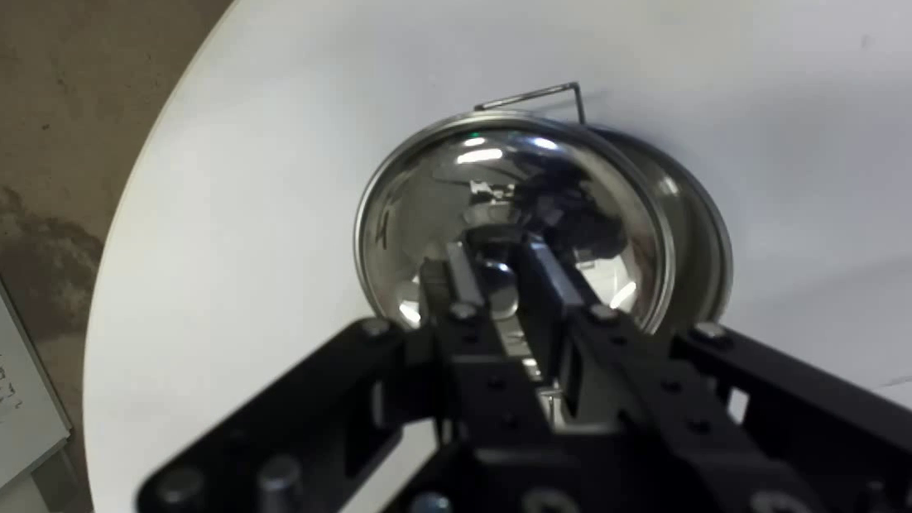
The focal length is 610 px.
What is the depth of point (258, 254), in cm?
29.6
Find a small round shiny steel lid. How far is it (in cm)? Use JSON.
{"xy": [498, 168], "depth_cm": 18.6}
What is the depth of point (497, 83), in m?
0.231
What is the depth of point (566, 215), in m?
0.184
